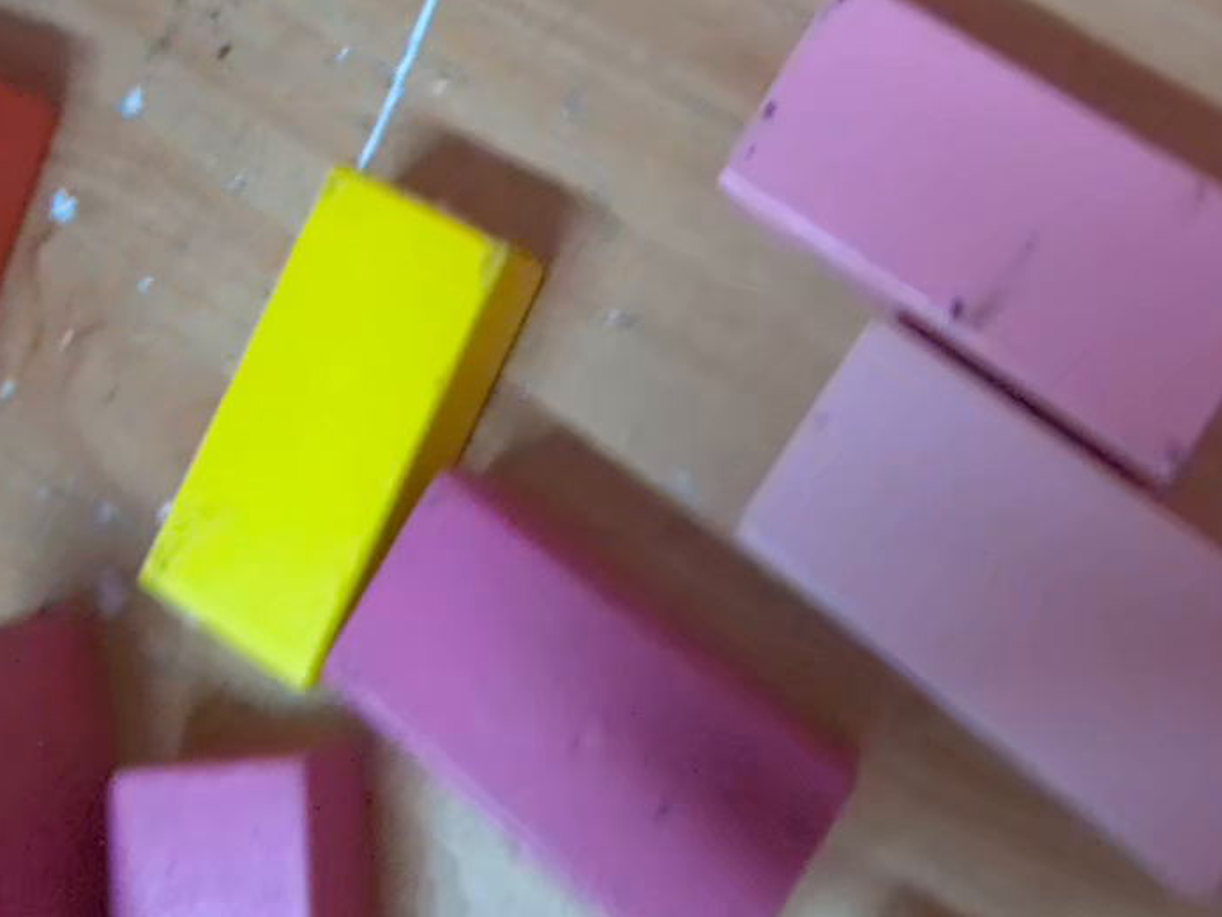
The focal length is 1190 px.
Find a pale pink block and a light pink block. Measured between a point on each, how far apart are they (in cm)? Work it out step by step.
Pale pink block: at (1060, 612), depth ≈ 13.2 cm
Light pink block: at (1060, 251), depth ≈ 13.6 cm
Gap across the image ≈ 3.8 cm
Depth gap = 13.6 − 13.2 = 0.4 cm
Straight-line distance = √(gap across the image² + depth gap²) = √(3.8² + 0.4²) = 3.8 cm
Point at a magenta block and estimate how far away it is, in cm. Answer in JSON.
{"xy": [235, 840], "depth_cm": 14.9}
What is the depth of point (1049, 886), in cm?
14.1
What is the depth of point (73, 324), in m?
0.18
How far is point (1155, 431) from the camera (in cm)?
13.1
